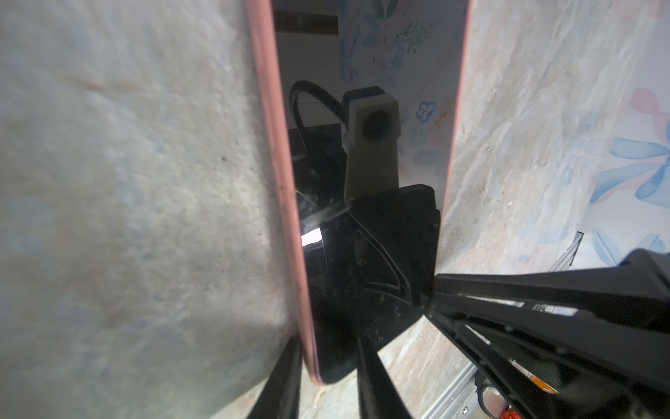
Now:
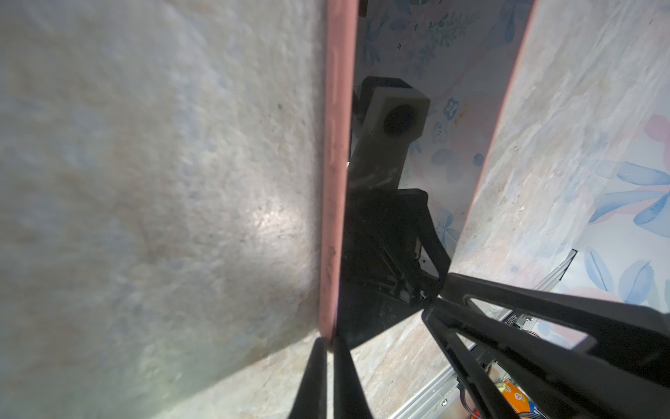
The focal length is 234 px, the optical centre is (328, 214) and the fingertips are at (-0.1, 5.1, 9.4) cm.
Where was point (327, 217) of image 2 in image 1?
[289, 253]
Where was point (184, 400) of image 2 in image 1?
out of view
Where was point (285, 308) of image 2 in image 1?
[265, 346]
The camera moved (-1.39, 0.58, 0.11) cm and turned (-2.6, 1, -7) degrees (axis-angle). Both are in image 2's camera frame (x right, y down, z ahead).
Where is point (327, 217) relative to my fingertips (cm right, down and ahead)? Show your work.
In image 1: (289, 253)
Lens distortion: small
Corrected for the turn = (289, 253) rotated by (2.6, -1, 7) degrees = (281, 237)
Disparity in x = 281 - 327 = -46 px
Pixels from centre = 281 - 328 = -47 px
Depth = (focal length * move right - pixels from centre * move ahead) / disparity = (234 * (-1.39) - (-47) * 0.11) / (-46) = (-325.26 - (-5.17)) / (-46) = -320.09 / (-46) = 7.0 cm
Right of the camera = (x - centre x) * depth / focal length = (327 - 328) * 7.0 / 234 = 0.0 cm
Down from the camera = (y - centre y) * depth / focal length = (217 - 214) * 7.0 / 234 = 0.1 cm
Offset = (right, down, depth) - fingertips = (0.0, 0.1, 7.0) - (-0.1, 5.1, 9.4) = (0.1, -5.0, -2.4) cm
Between the fingers? no
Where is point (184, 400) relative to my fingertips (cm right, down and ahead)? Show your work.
In image 1: out of view, so can't triangulate
Depth: about 7.8 cm
Right of the camera: about -4.9 cm
Down from the camera: about 5.8 cm
Offset = (right, down, depth) - fingertips = (-4.9, 5.8, 7.8) - (-0.1, 5.1, 9.4) = (-4.8, 0.7, -1.6) cm
Between the fingers? maybe
